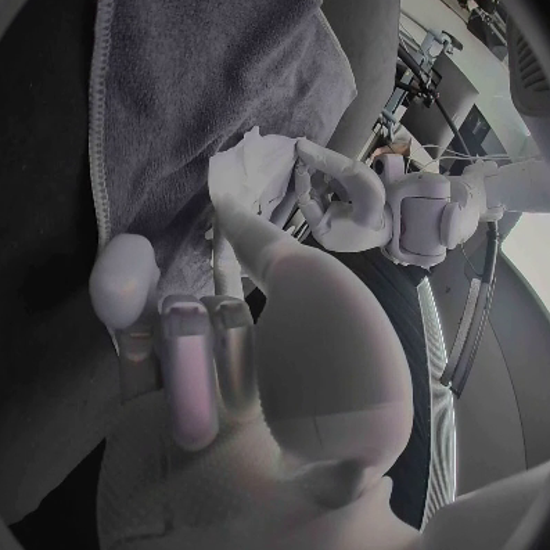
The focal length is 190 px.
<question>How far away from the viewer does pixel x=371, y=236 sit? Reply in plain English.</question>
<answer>The camera sees pixel x=371, y=236 at a depth of 221 mm.</answer>
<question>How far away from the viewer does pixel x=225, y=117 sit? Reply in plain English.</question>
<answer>The camera sees pixel x=225, y=117 at a depth of 89 mm.</answer>
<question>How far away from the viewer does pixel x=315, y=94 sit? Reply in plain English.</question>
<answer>The camera sees pixel x=315, y=94 at a depth of 152 mm.</answer>
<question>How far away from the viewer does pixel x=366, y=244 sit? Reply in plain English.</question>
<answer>The camera sees pixel x=366, y=244 at a depth of 225 mm.</answer>
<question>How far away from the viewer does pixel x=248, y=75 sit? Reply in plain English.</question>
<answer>The camera sees pixel x=248, y=75 at a depth of 85 mm.</answer>
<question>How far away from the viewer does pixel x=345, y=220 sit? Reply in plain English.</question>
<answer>The camera sees pixel x=345, y=220 at a depth of 218 mm.</answer>
